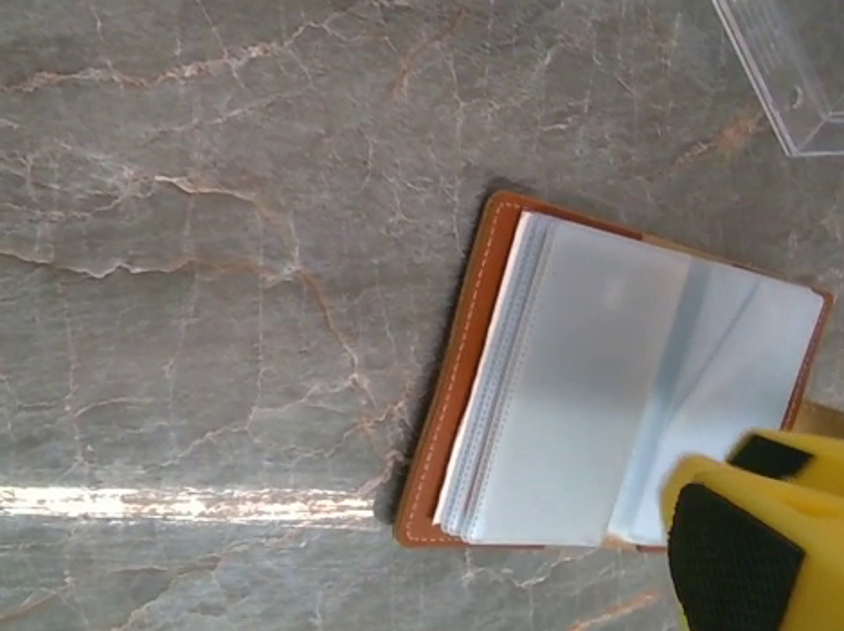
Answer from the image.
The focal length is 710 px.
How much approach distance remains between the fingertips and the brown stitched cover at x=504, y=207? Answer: 11.1 cm
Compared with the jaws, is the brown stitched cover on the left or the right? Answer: right
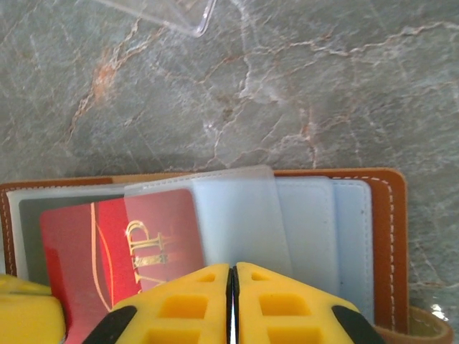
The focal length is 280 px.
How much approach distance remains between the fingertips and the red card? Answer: 0.7 cm
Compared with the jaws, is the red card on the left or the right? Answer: left
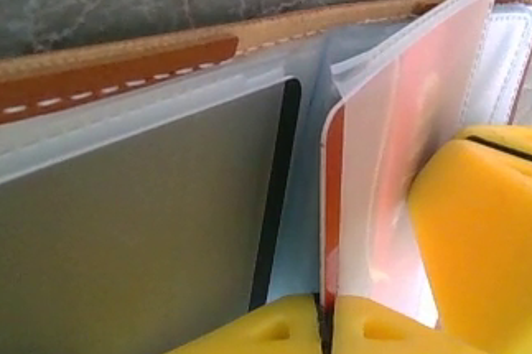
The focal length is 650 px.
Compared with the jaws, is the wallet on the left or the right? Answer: left
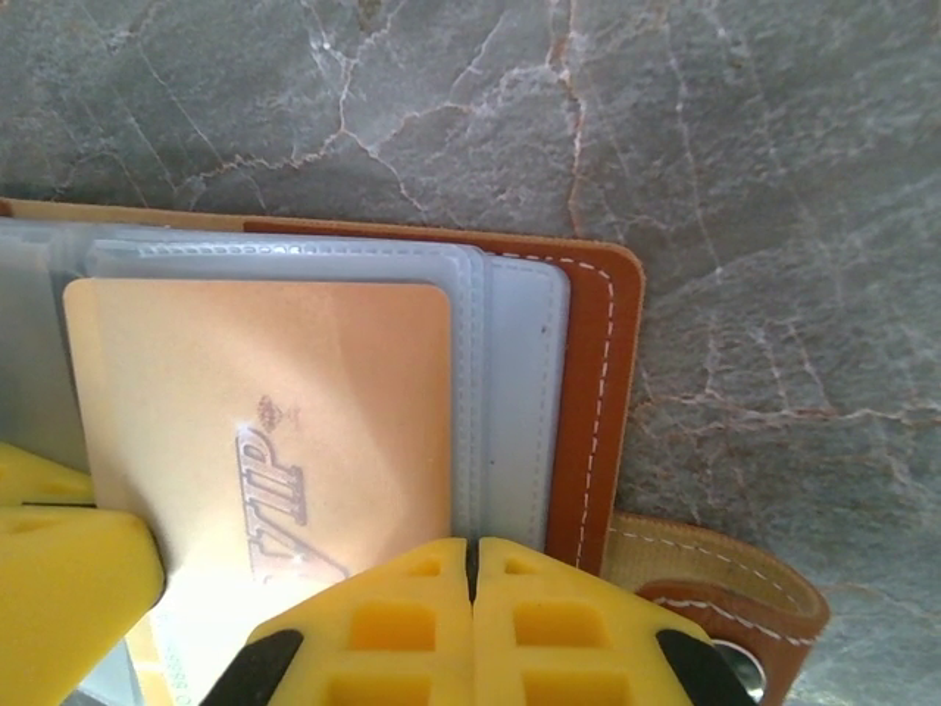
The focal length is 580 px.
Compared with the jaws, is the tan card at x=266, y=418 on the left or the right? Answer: left
